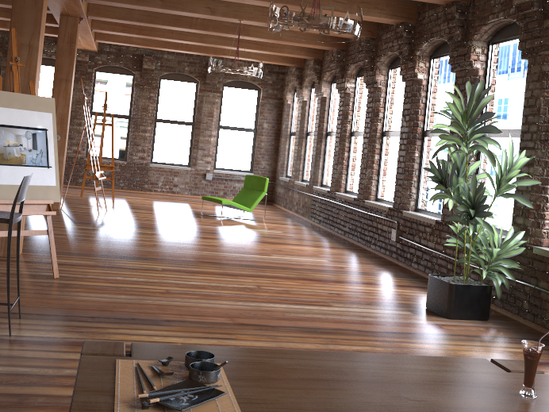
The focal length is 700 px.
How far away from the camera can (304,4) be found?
5.50 m

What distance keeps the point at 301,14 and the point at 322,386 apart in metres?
3.80

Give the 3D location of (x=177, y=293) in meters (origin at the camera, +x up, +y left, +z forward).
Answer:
(-0.74, 0.83, 6.06)

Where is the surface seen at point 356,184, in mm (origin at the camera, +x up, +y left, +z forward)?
(353, -1335, 11472)

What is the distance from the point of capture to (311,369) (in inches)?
98.9

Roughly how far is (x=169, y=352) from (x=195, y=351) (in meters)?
0.15

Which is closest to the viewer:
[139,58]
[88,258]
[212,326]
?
[212,326]

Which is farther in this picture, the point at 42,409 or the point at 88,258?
the point at 88,258

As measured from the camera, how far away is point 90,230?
925 centimetres

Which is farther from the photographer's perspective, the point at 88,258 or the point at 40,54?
the point at 88,258

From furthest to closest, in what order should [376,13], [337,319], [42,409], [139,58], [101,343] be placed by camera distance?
[139,58] → [376,13] → [337,319] → [42,409] → [101,343]

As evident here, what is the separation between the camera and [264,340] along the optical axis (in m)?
4.88

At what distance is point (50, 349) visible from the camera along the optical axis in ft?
13.8

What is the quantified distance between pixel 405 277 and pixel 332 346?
134 inches

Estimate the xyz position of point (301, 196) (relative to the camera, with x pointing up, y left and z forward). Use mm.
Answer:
(198, -537, 14262)

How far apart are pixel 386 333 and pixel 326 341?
0.63 m

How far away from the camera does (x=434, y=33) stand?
8435mm

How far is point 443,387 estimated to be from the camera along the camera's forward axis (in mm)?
2468

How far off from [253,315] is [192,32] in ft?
27.3

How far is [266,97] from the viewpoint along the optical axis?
650 inches

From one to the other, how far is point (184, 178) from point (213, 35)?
4438 mm

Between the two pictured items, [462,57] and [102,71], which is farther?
[102,71]

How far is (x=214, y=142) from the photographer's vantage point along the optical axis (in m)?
16.5
